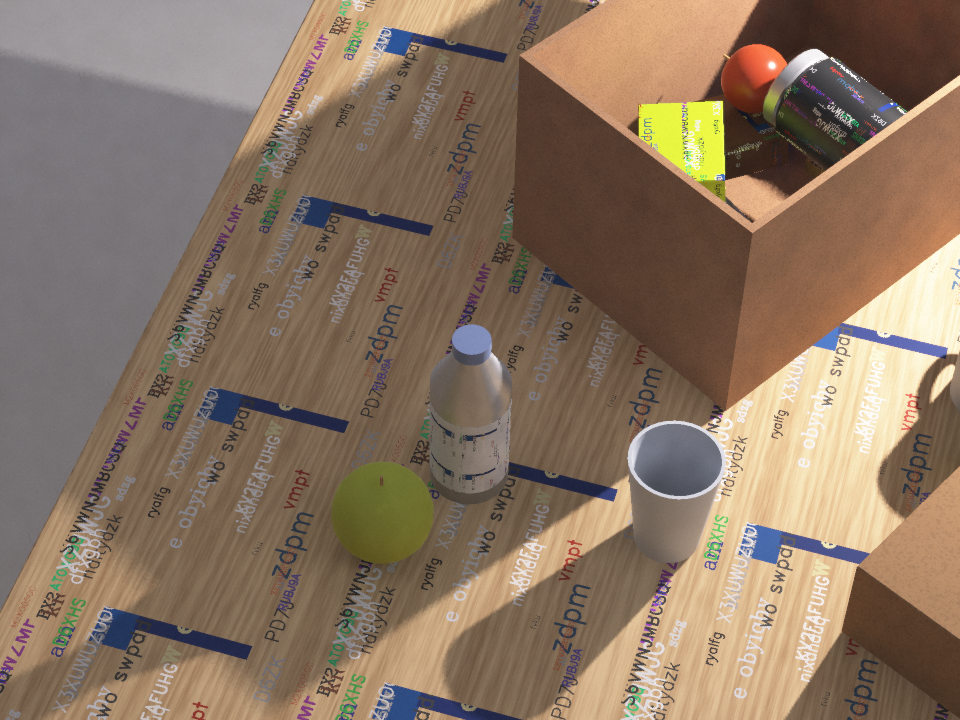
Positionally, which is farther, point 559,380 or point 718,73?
point 718,73

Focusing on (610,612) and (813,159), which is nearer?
(610,612)

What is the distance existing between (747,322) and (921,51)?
384 millimetres

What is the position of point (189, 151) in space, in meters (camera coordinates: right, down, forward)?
(-0.382, -0.274, 3.218)

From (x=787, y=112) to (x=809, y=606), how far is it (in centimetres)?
42.8

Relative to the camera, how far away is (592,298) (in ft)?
6.90

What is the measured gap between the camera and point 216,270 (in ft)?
6.97

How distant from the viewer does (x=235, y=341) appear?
2.07 metres

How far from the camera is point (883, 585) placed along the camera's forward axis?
181.9 centimetres

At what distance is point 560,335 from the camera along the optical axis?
82.03 inches

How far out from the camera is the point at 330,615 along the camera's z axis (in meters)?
1.90

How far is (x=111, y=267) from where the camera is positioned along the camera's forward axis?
308.8 cm

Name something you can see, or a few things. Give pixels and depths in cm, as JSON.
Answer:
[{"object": "box", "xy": [688, 139], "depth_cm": 206.5}, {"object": "cup", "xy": [673, 472], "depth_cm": 193.5}]

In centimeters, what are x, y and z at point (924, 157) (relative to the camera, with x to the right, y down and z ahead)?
(36.4, -16.6, 200.8)

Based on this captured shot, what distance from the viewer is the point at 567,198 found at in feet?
6.71

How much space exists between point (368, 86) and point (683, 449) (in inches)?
21.56

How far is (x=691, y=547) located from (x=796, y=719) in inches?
6.44
